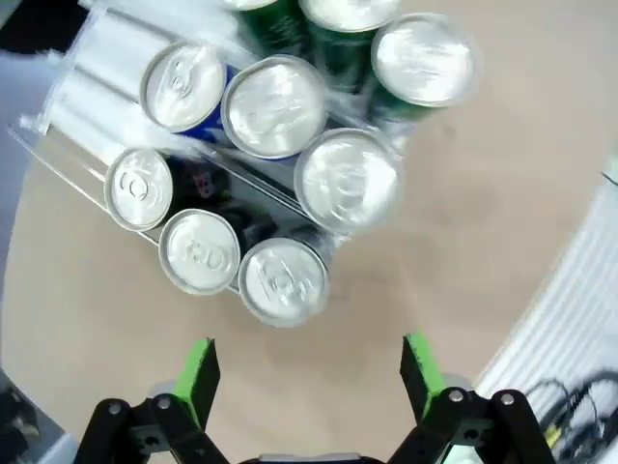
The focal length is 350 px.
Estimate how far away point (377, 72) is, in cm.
15.8
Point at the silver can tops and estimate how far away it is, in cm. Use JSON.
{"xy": [284, 280], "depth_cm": 19.9}
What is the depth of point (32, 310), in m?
0.360
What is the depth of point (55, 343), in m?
0.365
